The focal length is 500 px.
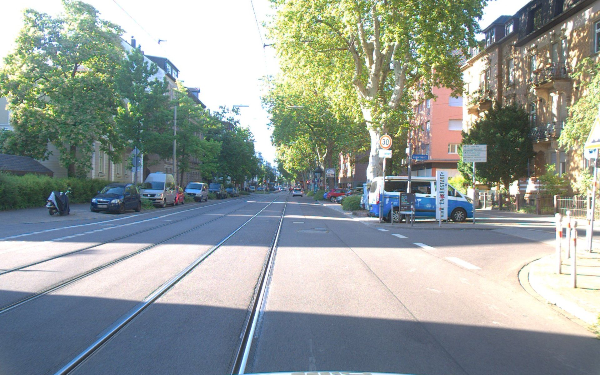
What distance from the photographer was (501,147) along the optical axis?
33978mm

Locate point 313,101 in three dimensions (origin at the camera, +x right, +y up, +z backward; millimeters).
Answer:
(1054, 10044, -64197)

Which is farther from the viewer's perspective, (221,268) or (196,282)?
(221,268)

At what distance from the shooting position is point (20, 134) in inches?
1331

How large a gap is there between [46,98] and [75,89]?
5.52 m

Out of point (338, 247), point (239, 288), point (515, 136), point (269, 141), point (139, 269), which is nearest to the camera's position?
point (239, 288)

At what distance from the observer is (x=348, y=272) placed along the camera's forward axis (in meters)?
9.14

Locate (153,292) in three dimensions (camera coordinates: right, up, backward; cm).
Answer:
(-218, -148, -726)

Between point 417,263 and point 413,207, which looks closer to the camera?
point 417,263

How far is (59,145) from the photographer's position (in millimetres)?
32871

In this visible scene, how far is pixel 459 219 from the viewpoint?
23.3 m

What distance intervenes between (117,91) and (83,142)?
3.91m

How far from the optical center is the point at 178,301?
6.74 m

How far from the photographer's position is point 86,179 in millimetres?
36346

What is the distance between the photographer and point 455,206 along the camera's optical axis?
23.2 meters

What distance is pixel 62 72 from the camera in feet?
123

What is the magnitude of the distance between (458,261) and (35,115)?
29465mm

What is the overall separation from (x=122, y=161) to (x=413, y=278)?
36.4m

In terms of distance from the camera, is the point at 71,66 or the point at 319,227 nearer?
the point at 319,227

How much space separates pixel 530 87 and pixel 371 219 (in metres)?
16.8

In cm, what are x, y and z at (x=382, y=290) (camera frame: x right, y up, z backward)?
(115, -151, -755)

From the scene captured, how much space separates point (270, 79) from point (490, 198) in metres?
35.9

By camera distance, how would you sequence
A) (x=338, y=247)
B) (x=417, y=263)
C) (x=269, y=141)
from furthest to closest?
(x=269, y=141)
(x=338, y=247)
(x=417, y=263)
